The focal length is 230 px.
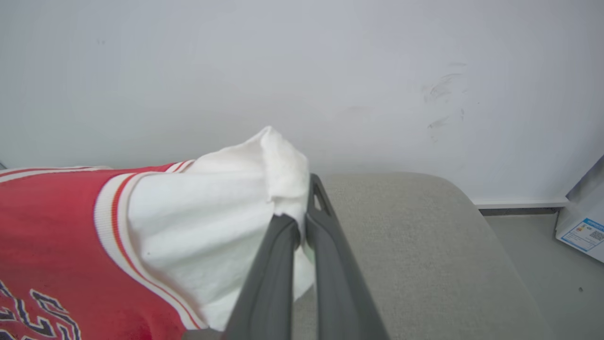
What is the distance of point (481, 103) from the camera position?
51.3 centimetres

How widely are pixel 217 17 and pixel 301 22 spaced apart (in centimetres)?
16.2

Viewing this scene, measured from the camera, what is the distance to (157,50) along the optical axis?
478mm

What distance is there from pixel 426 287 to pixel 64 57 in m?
0.833

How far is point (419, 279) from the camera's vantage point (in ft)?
0.978

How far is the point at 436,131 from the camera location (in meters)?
0.565

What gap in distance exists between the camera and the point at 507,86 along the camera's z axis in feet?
1.591

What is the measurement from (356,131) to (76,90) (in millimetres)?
700

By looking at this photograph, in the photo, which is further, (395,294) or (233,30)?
(233,30)

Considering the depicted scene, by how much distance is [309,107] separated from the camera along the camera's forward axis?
0.543 m

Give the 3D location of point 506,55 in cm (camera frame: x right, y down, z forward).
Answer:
(41.8, -22.9, 44.6)

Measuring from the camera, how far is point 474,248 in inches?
13.14

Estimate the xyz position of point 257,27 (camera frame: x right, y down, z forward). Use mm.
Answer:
(-83, -274, 443)

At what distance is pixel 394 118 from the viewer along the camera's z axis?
21.62 inches

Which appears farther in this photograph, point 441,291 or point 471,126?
point 471,126

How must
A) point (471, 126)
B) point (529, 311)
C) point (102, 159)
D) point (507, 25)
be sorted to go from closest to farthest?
1. point (529, 311)
2. point (507, 25)
3. point (471, 126)
4. point (102, 159)

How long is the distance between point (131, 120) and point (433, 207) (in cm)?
72.6

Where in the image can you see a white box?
(582,222)
